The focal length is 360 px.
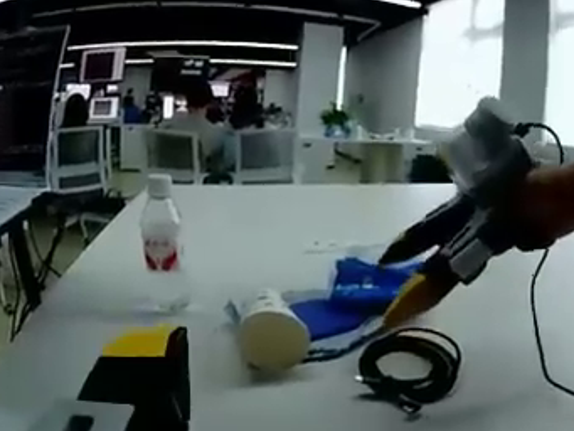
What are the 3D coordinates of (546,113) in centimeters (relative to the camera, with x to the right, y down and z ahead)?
(218.4, -85.9, 236.3)

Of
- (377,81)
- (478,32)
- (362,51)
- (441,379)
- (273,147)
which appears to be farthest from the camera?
(362,51)

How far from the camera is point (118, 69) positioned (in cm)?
299.1

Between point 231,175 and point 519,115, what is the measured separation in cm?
260.4

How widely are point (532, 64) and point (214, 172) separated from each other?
113.53 inches

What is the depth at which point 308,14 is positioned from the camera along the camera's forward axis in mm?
5169

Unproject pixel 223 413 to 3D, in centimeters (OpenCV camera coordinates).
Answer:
(-7.0, 18.2, 29.4)

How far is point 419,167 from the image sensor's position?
297.3 centimetres

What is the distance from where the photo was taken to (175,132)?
2.381 metres

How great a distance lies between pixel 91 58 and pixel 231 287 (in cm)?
355.5

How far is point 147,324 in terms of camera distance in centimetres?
42.7

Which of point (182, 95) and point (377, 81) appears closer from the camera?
point (182, 95)

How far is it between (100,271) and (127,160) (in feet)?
17.167

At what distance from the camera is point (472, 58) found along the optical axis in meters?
3.332

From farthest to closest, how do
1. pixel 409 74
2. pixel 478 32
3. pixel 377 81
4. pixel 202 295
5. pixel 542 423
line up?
pixel 377 81 > pixel 409 74 > pixel 478 32 > pixel 202 295 > pixel 542 423

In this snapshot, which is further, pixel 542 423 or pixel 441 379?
pixel 441 379

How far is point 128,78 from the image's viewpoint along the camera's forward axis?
5.796 metres

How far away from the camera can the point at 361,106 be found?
6.237m

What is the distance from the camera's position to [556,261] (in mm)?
563

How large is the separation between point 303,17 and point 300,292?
20.085ft

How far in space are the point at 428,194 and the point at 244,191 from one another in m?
0.619

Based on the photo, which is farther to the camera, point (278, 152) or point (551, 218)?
point (278, 152)

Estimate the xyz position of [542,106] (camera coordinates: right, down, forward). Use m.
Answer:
(2.161, -0.922, 2.374)
